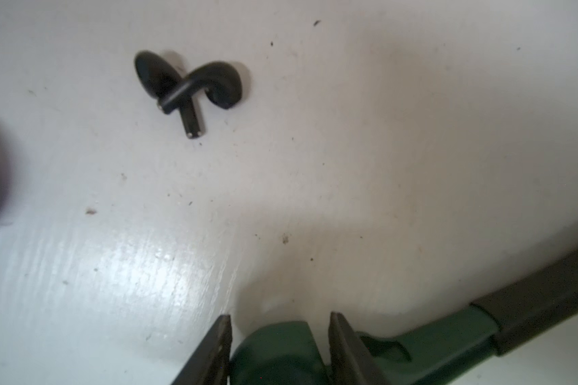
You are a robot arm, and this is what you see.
(1) What lateral offset separates the black earbud from the gripper's fingertips? Answer in cm. Count right as positive.
Solution: -2.2
(2) How far in front of the end effector tip, along its axis, is the black earbud? Answer in cm.
Solution: 3.3
